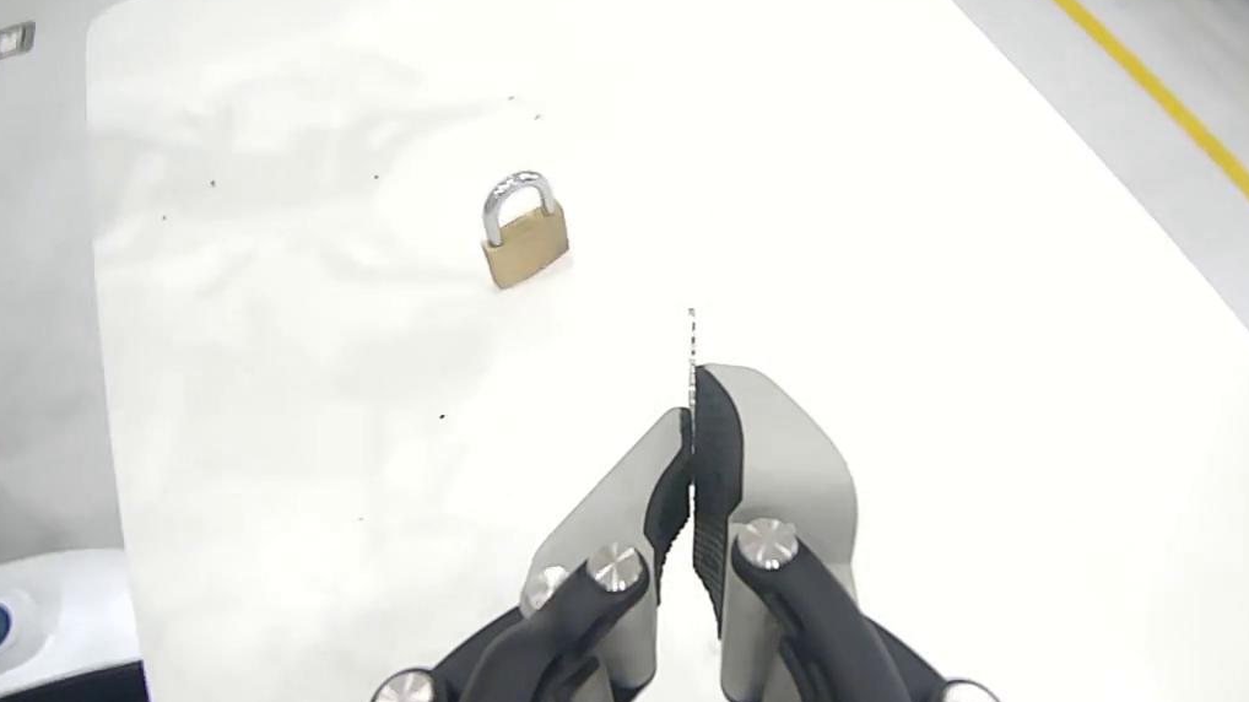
the brass padlock at pixel (531, 243) width: 4.2 centimetres
the brass padlock at pixel (531, 243) camera range: 29.5 centimetres
